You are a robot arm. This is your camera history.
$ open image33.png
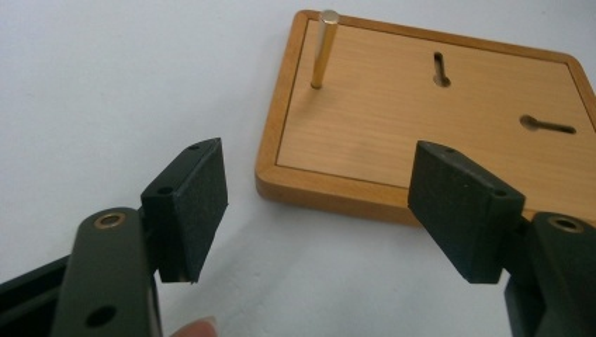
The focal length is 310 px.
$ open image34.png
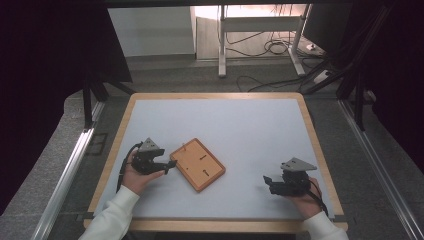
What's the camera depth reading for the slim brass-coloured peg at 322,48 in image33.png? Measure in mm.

134 millimetres

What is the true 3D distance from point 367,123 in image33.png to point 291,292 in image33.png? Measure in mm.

83 millimetres

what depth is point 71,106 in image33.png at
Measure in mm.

160 millimetres

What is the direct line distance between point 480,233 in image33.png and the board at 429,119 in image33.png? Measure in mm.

87 millimetres

